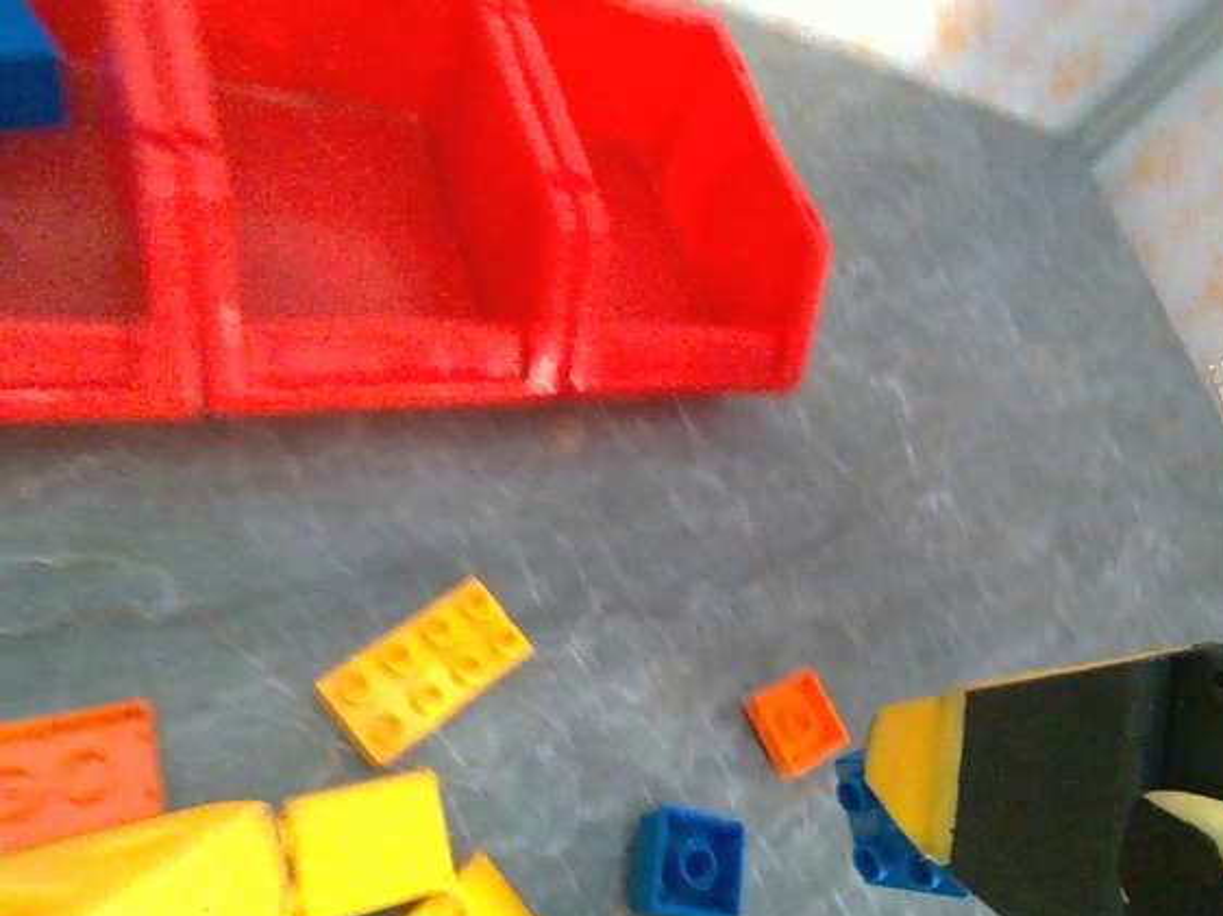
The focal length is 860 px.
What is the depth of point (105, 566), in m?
0.25
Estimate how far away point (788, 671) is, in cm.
35.5
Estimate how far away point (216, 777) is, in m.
0.24
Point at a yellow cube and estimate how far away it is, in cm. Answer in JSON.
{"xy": [366, 849], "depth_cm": 22.5}
